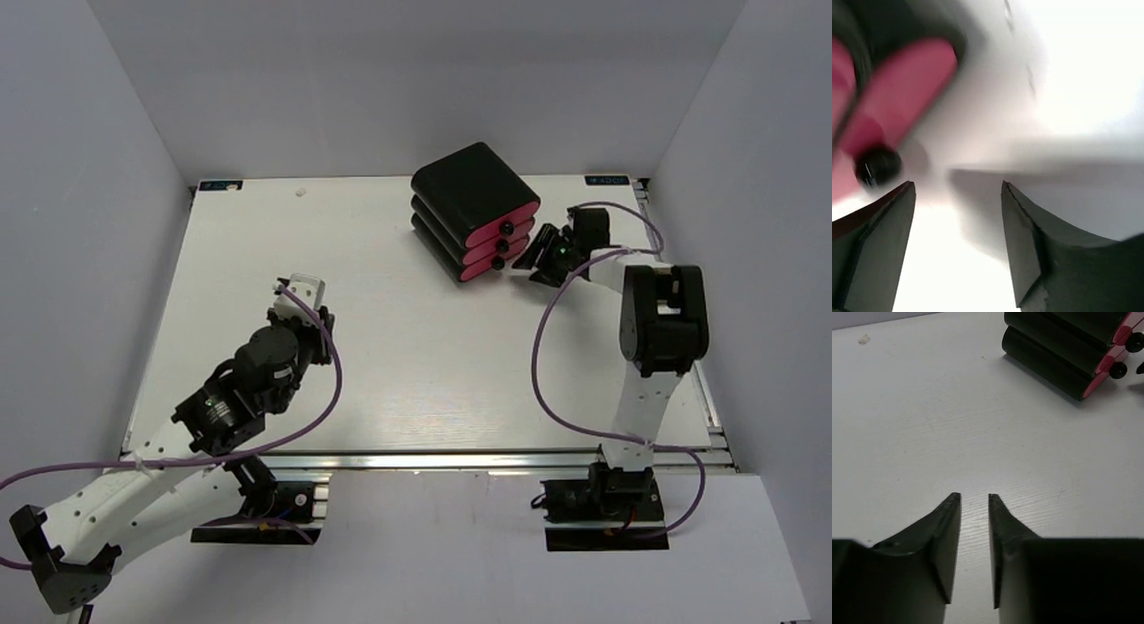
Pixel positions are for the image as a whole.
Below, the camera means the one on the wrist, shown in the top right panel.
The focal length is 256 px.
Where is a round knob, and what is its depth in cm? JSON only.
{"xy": [877, 166], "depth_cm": 15.6}
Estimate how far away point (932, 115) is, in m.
0.171
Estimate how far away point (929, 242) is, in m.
0.216
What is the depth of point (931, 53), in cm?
11.0
